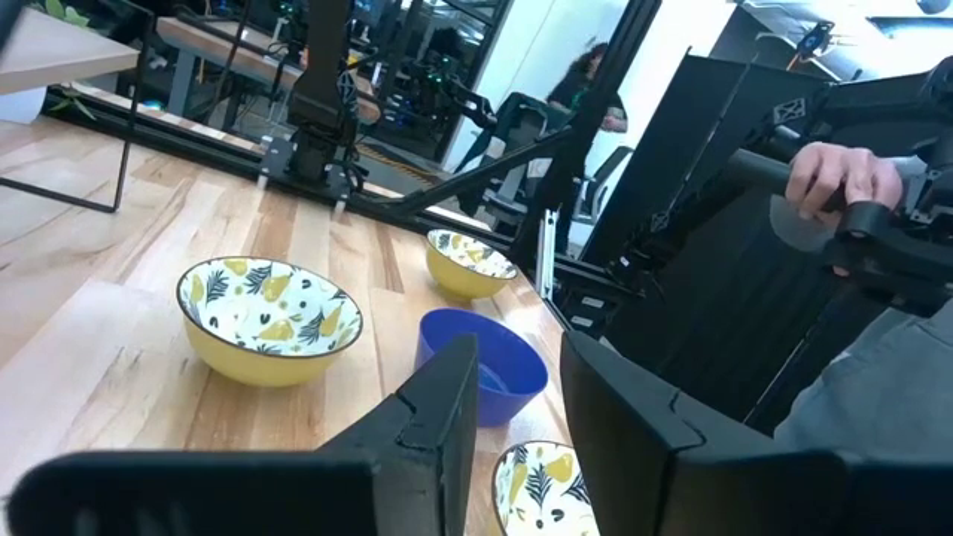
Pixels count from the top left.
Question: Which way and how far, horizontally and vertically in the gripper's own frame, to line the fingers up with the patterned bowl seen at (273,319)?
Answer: 17.6 centimetres left, 11.1 centimetres down

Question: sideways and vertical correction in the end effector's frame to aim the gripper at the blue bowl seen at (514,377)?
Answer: 2.2 centimetres right, 19.6 centimetres down

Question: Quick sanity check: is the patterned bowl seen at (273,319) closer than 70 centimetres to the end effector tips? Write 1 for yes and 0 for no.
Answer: 1

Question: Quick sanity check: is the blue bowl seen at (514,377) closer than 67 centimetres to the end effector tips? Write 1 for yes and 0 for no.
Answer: 1

